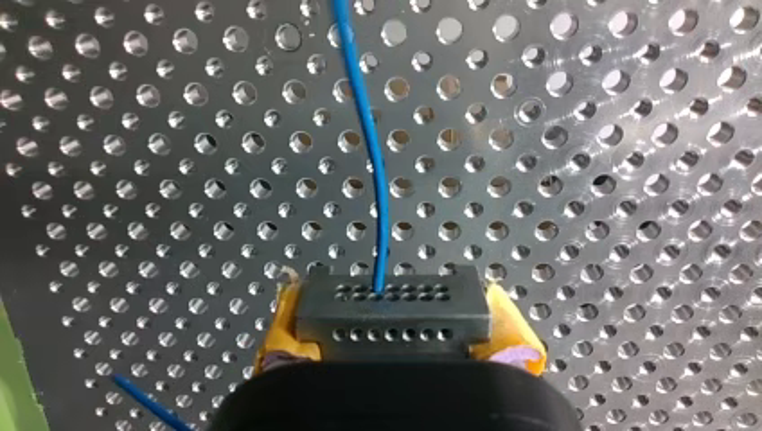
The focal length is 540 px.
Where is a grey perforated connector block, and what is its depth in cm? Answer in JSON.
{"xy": [419, 322], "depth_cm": 11.3}
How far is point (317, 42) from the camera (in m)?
0.203
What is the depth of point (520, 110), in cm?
20.7
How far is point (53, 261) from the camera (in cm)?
25.8
